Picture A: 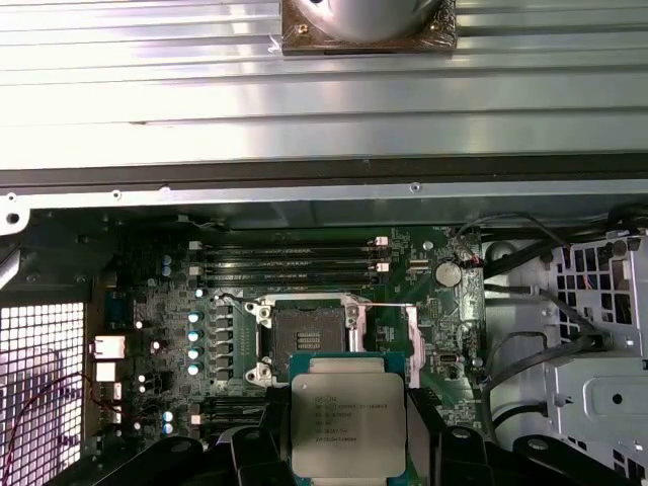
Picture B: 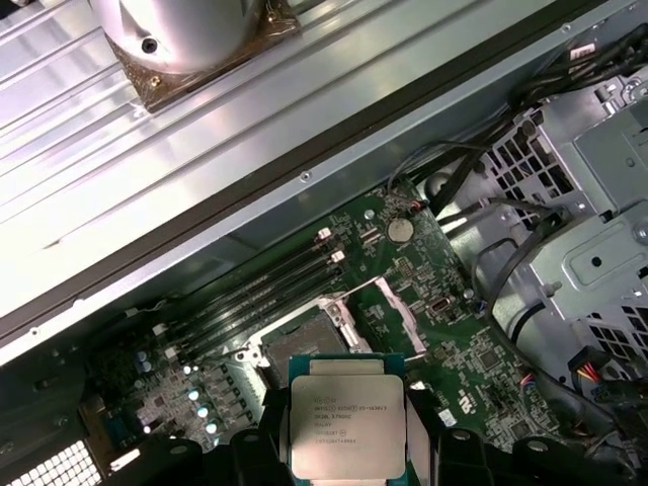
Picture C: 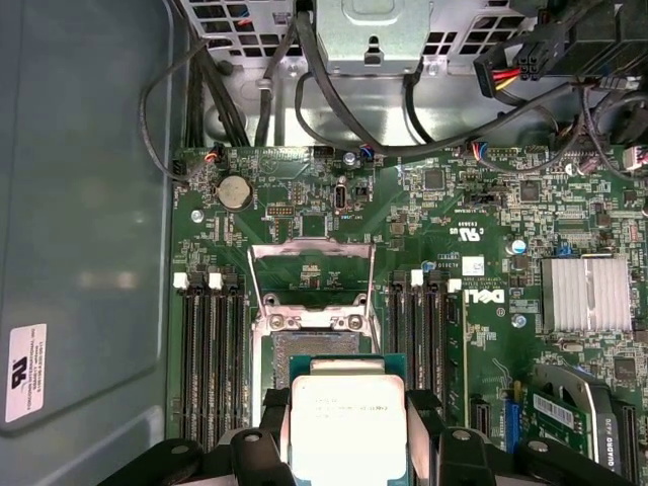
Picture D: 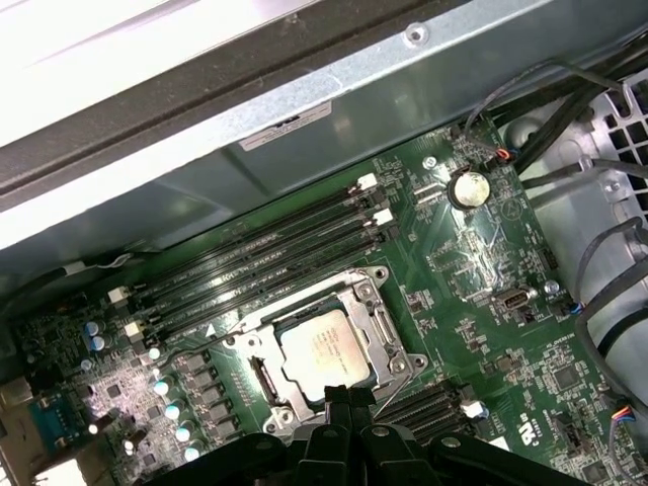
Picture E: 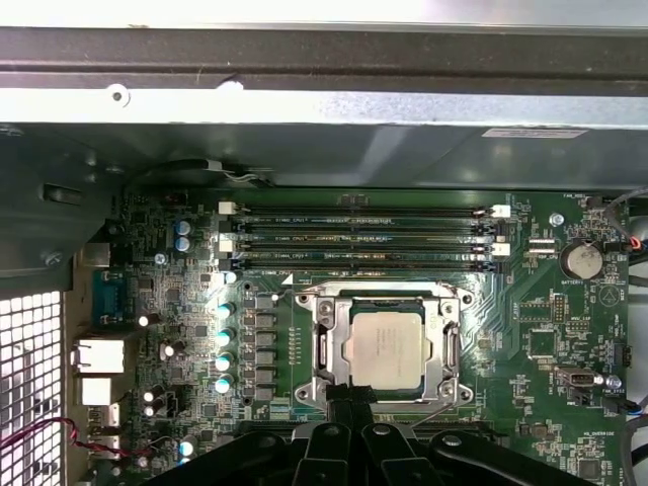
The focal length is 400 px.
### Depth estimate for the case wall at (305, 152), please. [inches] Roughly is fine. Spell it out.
six inches

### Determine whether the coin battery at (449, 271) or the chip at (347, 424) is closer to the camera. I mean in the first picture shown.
the chip

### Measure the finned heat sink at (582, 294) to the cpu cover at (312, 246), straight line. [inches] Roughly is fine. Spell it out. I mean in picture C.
six inches

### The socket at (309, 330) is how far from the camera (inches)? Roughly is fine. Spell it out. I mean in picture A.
thirteen inches

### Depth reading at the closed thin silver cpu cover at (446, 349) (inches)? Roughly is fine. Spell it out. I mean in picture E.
nine inches

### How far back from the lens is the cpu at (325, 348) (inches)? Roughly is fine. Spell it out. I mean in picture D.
nine inches

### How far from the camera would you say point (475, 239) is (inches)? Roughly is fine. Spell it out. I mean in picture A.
thirteen inches

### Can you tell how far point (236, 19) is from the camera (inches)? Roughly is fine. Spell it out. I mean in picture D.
ten inches

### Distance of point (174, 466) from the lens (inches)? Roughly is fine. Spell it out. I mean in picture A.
three inches

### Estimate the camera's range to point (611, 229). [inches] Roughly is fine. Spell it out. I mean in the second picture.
nine inches

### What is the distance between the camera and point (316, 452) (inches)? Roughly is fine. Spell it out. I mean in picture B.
six inches

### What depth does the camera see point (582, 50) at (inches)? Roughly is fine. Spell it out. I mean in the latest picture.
three inches

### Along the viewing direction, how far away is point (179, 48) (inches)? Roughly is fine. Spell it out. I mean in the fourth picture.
ten inches

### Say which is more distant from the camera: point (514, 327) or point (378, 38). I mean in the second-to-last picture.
point (514, 327)

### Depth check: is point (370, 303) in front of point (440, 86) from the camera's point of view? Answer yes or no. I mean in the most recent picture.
no

